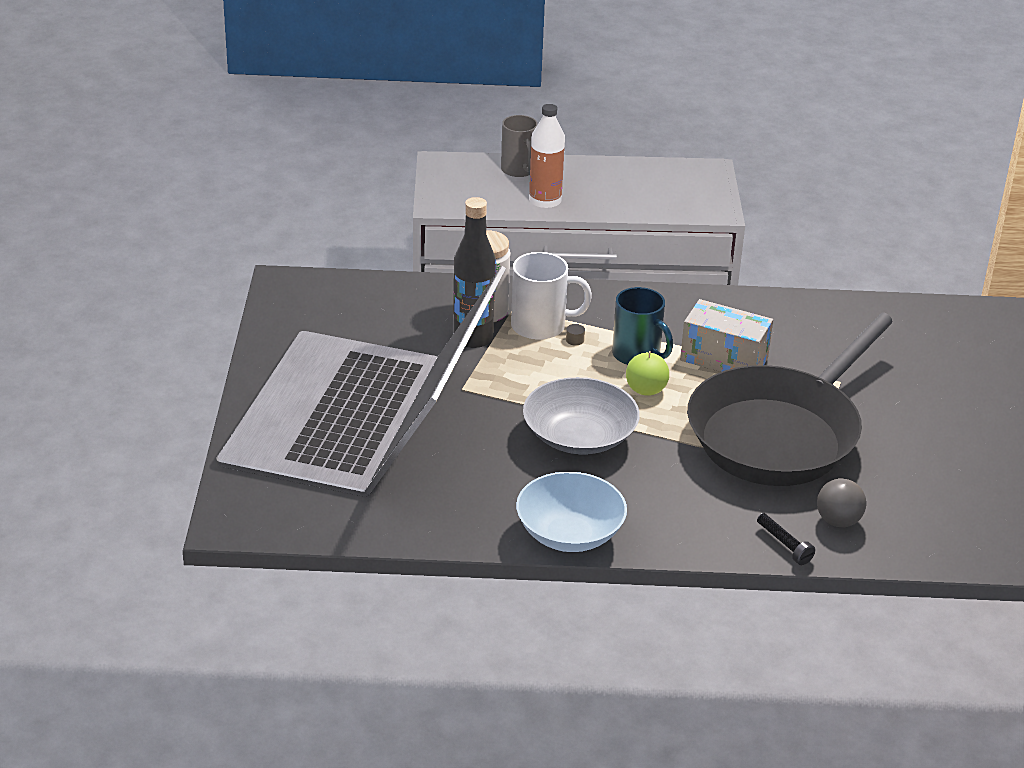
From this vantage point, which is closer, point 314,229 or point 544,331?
point 544,331

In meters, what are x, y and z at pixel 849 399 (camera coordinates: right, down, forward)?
(0.471, 0.022, 2.652)

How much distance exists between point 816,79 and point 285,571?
246.9 centimetres

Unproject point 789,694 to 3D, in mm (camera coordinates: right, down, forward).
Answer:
(500, 559, 3423)

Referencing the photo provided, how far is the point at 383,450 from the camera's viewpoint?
2.584 m

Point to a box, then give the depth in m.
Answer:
(725, 337), 2.733 m

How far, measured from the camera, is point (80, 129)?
196.69 inches

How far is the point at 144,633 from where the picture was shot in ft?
11.471

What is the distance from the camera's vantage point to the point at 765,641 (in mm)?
3531

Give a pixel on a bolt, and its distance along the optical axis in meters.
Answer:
(788,540), 2.447 meters

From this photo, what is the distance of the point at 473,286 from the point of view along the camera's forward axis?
2.740 meters

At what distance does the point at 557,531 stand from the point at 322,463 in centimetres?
33.6

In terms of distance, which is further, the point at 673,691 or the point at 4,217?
the point at 4,217

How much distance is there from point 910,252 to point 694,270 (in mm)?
868

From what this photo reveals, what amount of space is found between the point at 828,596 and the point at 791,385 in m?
1.034

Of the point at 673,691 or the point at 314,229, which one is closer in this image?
the point at 673,691

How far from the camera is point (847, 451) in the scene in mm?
2557

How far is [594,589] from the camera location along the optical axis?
11.911ft

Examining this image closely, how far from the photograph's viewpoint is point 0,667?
3.415 meters
